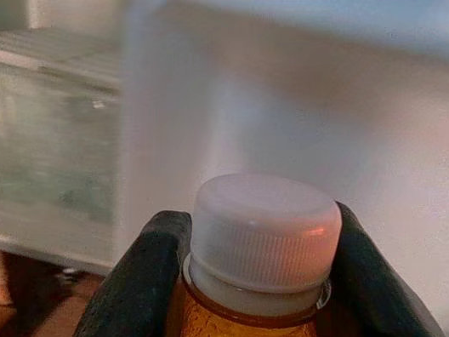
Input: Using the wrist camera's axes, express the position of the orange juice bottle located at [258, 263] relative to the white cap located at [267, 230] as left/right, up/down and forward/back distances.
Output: left: 1 millimetre, then down: 6 millimetres, then forward: 1 millimetre
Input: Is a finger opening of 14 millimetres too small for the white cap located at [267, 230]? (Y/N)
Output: Y
